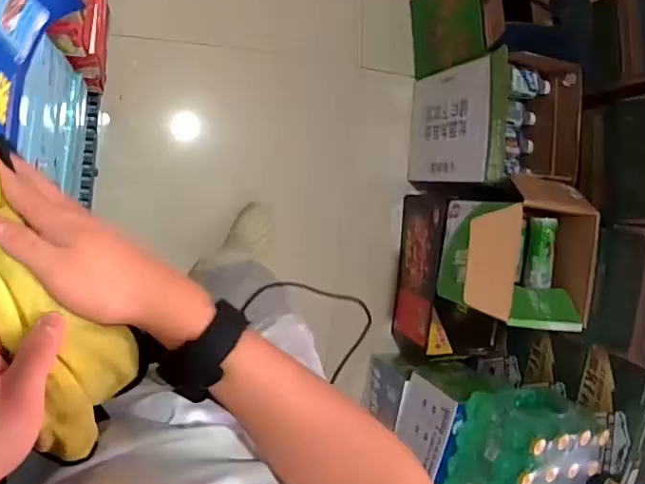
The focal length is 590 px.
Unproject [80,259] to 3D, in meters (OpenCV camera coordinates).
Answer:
(-0.151, 0.012, 0.343)

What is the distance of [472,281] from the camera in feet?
3.354

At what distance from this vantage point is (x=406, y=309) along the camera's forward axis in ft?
4.817

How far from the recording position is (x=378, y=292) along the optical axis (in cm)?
156.2

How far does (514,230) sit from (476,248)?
0.084 metres

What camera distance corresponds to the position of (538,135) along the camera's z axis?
128.7 cm

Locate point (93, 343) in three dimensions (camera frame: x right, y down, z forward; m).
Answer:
(-0.142, 0.067, 0.348)

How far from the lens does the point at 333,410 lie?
382 millimetres

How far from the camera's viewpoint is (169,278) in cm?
37.5

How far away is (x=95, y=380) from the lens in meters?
0.357

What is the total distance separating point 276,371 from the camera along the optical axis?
0.377 meters

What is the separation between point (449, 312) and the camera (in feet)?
4.479

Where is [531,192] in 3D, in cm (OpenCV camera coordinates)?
(40.7, -7.6, 105.5)
